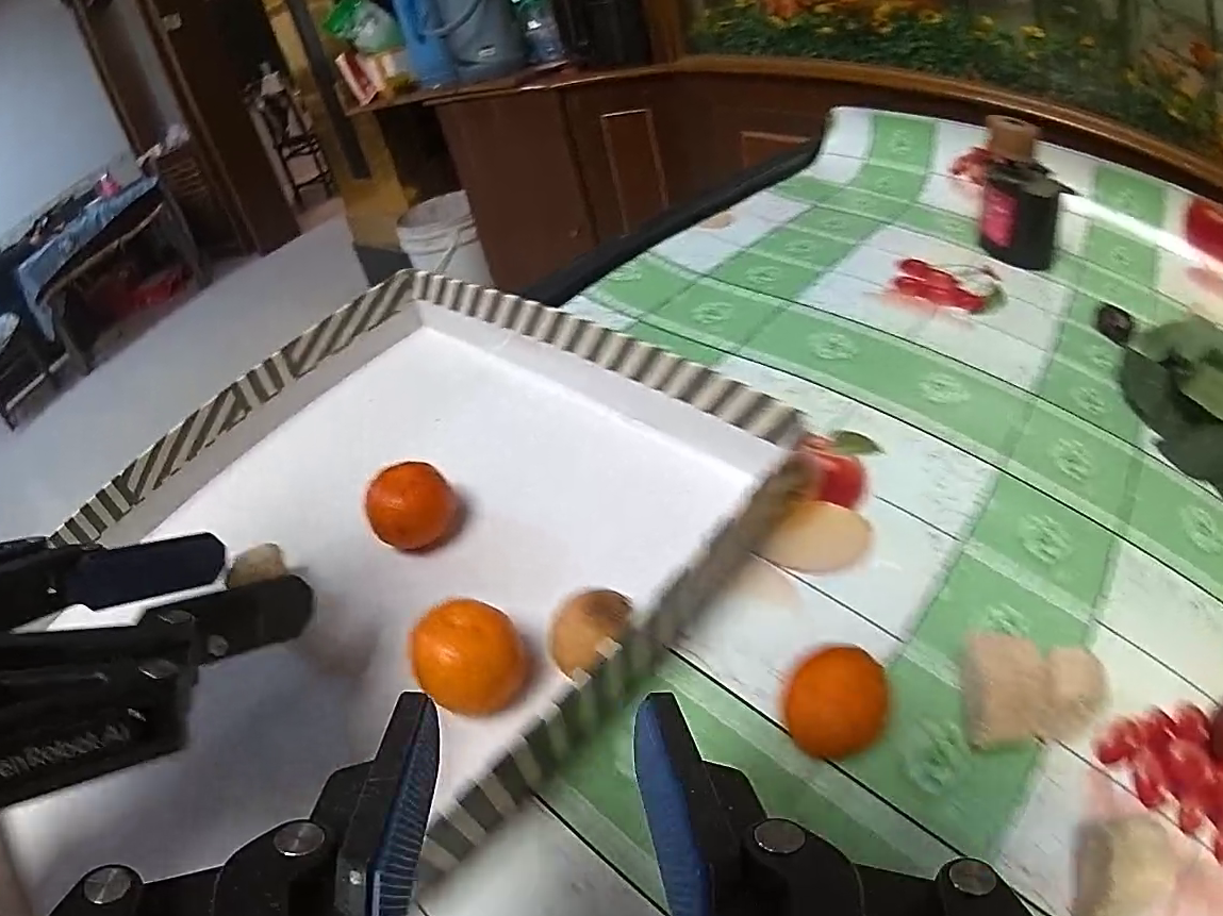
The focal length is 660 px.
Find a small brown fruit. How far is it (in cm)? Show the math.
Position in the image: (594, 619)
Opposite edges: (551, 656), (622, 595)
Span in pixels = sqrt((622 - 551)**2 + (656 - 595)**2) = 94 px
True span ~ 2.6 cm
Distance from the camera = focal length * true span / span in pixels = 660 * 2.6 / 94 = 18.3 cm
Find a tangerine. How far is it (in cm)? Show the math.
Position in the image: (464, 648)
Opposite edges: (441, 603), (494, 711)
Span in pixels = sqrt((494 - 441)**2 + (711 - 603)**2) = 120 px
True span ~ 3.4 cm
Distance from the camera = focal length * true span / span in pixels = 660 * 3.4 / 120 = 18.7 cm
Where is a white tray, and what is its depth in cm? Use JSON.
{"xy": [600, 461], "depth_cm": 24.8}
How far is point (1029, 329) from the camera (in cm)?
25.2
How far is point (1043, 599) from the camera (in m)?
0.166
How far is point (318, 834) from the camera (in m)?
0.074
